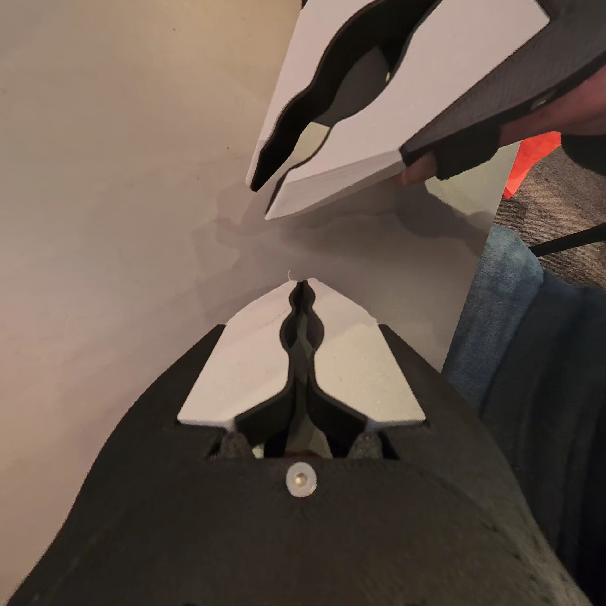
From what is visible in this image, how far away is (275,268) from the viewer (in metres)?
0.144

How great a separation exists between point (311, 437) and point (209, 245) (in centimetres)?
11.6

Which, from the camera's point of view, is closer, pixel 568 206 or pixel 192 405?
pixel 192 405

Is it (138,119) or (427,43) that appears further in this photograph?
(138,119)

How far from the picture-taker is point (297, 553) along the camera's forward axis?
40 millimetres

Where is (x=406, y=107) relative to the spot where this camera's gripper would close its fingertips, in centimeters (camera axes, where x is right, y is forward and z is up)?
(3.2, -6.4, 5.1)

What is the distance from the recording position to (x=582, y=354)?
0.179m

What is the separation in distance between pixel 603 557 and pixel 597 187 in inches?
82.35

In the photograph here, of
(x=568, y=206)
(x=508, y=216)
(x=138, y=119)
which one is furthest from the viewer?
(x=568, y=206)

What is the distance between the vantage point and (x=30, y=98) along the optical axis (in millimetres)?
124

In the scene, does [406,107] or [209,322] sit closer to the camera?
[406,107]

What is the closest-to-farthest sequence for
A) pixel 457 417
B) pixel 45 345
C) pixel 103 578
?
pixel 103 578
pixel 457 417
pixel 45 345

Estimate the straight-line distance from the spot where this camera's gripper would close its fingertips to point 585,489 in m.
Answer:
0.199

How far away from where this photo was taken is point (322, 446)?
0.137 metres

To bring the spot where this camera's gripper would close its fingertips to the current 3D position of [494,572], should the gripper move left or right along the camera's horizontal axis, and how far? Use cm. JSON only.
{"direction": "right", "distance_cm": 2.9}

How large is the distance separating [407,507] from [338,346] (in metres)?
0.046

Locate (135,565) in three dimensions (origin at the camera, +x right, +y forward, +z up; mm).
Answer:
(-26, 39, -41)

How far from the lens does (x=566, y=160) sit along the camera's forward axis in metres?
1.365

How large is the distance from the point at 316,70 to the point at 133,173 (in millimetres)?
103

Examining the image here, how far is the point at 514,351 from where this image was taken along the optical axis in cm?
19.5

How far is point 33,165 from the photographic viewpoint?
120 millimetres

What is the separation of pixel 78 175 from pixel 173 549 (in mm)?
159

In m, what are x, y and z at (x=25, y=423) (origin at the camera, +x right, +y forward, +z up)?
(-0.116, 0.106, -0.050)

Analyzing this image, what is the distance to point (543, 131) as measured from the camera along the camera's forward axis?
105 mm

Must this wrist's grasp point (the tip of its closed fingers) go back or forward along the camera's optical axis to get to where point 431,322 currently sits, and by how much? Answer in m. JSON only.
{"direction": "forward", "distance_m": 0.023}

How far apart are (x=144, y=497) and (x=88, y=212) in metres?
0.134

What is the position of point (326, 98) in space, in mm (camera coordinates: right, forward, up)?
(9, 100, 81)
